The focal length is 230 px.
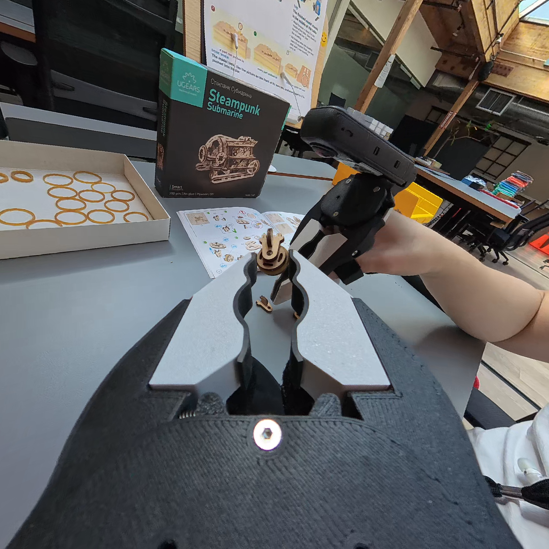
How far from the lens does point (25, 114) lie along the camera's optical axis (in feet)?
1.268

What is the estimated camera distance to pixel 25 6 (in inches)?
54.24

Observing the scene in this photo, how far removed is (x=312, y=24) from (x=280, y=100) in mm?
312

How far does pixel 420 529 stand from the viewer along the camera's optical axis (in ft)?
0.126

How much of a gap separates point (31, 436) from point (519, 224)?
4.096 m

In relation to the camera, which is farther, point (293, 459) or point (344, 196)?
point (344, 196)

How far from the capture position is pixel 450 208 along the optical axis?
2.359m

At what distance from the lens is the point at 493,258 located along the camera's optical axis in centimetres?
377.6

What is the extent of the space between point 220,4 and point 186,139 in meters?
0.271

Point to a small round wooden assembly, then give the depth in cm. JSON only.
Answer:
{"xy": [271, 255], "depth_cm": 14.3}

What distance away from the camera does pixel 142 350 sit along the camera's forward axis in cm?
7.4

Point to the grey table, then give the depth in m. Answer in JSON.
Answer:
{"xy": [89, 312], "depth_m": 0.193}

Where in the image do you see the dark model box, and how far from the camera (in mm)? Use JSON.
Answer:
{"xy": [220, 142], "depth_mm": 346}

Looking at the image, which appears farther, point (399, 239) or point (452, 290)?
point (452, 290)

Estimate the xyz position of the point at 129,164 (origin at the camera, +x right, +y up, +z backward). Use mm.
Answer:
(-207, 158, -329)

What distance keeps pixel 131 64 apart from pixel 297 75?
96.0 cm

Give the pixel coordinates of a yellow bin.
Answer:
(416, 202)

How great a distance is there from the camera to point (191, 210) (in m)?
0.349

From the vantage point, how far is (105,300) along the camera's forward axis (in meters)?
0.205

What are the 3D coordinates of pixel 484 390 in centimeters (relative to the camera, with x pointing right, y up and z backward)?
(129.8, -71.8, -142.5)

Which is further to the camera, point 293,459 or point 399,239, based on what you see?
point 399,239
